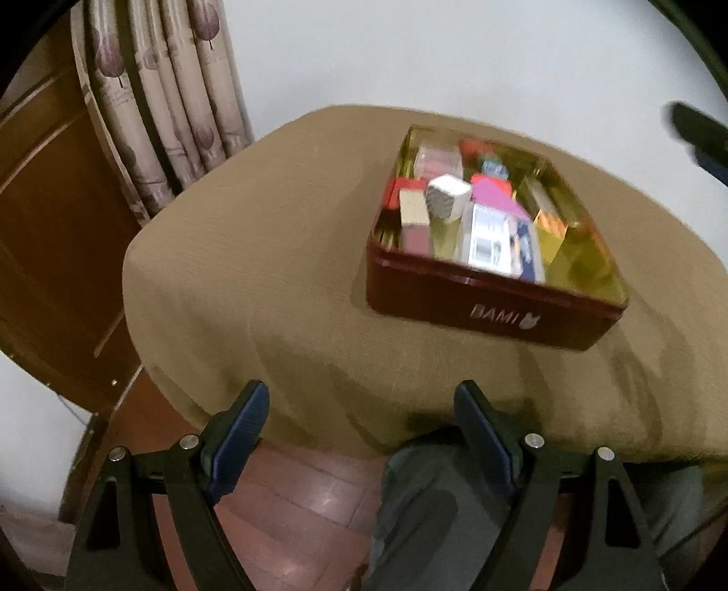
Depth to pixel [204, 354], please. (Unit: centimetres)

22.9 centimetres.

Camera distance of pixel [157, 124] in centimetres?

42.9 centimetres.

Compute the depth of pixel [159, 382] in camera coordinates. (Unit: centimetres)

35.4 centimetres.

Tell me how far it is between pixel [380, 247] and pixel [159, 382]. (Unit: centimetres)

42.8 centimetres.

What is the distance between the camera and pixel [380, 247] in centimetres?

12.9 centimetres.

Along the optical axis, what's the offset from pixel [573, 437] to pixel [532, 226] in centimetres?

4.8 centimetres.

